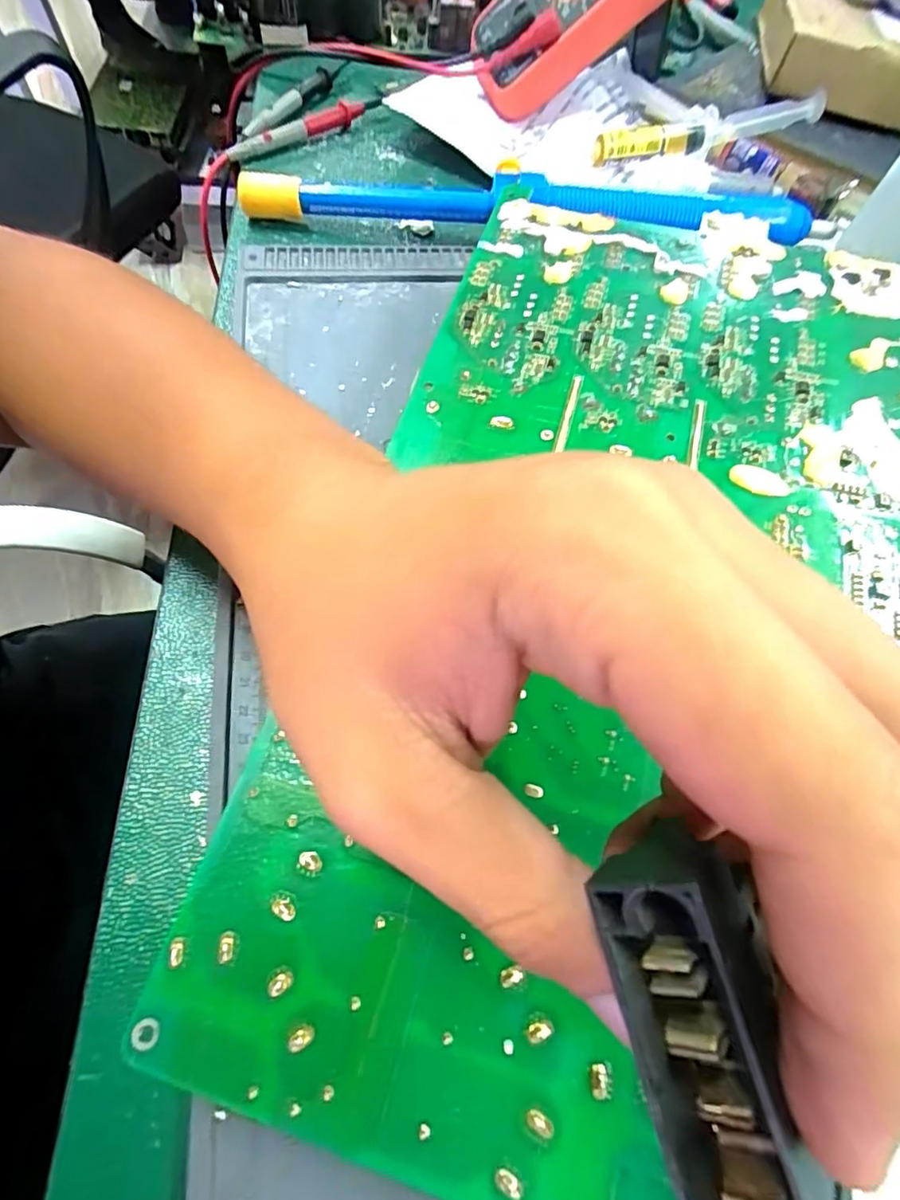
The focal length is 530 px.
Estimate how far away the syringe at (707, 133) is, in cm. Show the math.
Edges: (591, 153), (825, 110)
True size ≈ 15.4 cm
Size in the image = √((825 − 591)² + (153 − 110)²) = 238 px
Distance = focal length × true size / size in the image = 530 × 15.4 / 238 = 34.3 cm
